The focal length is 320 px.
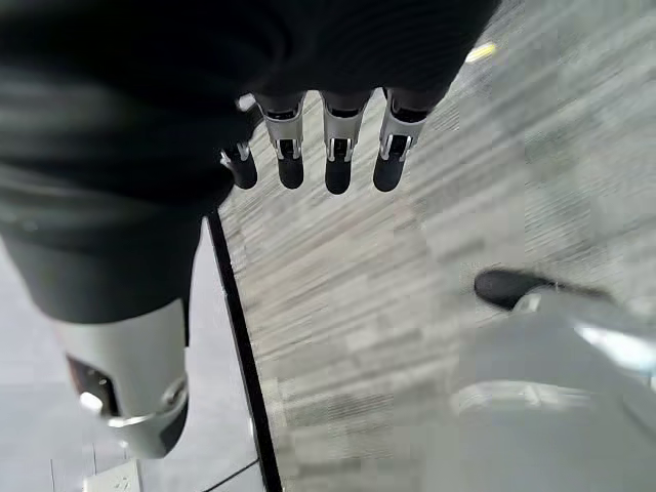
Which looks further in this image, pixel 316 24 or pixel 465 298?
pixel 465 298

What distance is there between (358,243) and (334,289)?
12.3 centimetres

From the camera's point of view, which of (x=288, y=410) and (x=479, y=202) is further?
(x=288, y=410)

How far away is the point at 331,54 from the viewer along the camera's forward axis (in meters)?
0.077

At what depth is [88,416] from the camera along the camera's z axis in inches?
21.23

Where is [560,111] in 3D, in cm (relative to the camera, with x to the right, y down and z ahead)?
(41.1, -24.9, 53.6)

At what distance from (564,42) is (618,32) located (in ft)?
0.243

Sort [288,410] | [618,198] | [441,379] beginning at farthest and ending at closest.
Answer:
[288,410], [441,379], [618,198]

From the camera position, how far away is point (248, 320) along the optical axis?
0.917m

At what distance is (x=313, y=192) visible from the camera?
828 millimetres

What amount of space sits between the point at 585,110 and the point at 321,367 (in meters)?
0.696

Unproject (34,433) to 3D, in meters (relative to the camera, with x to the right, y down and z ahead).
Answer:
(-0.416, 0.257, 0.478)

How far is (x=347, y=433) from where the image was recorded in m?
0.713

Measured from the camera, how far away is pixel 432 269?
2.078 ft

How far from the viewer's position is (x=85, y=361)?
0.203 feet

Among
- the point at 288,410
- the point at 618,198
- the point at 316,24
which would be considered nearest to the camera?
the point at 316,24

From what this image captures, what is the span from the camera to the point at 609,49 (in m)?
0.507

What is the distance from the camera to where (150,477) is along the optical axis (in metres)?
0.573

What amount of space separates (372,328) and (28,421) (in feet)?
1.983

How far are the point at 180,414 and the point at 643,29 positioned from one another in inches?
30.95

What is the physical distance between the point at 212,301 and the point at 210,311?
0.028 metres

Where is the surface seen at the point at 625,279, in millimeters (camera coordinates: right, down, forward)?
(452, 27, 465)
